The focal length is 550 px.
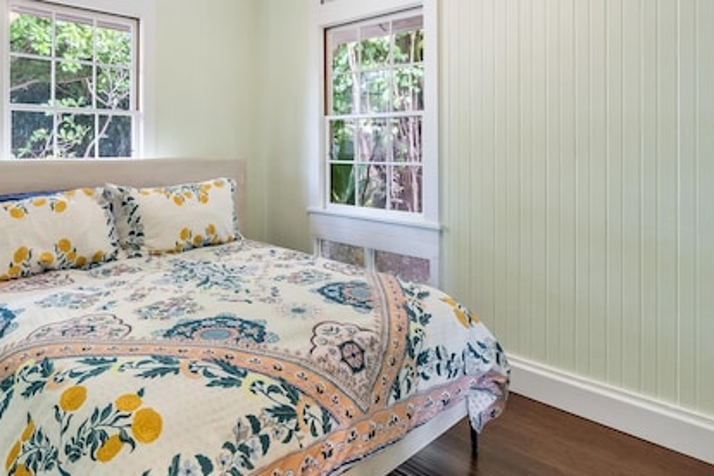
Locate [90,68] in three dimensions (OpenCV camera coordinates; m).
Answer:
(-1.65, -1.05, 3.23)

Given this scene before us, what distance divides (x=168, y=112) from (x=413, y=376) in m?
2.65

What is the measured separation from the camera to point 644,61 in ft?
8.26

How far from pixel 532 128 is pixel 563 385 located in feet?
4.24

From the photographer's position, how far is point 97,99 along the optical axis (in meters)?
3.27

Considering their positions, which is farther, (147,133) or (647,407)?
(147,133)

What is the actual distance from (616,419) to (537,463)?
57 centimetres

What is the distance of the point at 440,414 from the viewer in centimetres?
214

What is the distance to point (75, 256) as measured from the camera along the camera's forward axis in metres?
2.48

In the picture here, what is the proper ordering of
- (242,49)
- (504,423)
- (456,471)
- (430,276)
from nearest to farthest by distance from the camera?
(456,471) → (504,423) → (430,276) → (242,49)

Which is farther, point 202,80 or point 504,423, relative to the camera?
point 202,80

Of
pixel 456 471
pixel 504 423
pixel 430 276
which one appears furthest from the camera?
pixel 430 276

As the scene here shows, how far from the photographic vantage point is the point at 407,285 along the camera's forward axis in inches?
90.0

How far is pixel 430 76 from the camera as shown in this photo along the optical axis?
3204 millimetres

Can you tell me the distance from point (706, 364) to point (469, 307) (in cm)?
111

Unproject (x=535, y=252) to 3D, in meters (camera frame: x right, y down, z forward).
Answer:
(0.90, 0.08, 2.92)

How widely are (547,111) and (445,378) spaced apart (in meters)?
1.50

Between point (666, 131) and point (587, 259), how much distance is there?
647 millimetres

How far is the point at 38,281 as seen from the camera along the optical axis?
2.22 m

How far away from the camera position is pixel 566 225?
280cm

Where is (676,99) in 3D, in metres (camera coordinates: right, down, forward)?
(1.31, -0.58, 2.45)

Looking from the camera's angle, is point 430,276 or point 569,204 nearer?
point 569,204

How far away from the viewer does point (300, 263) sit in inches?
105
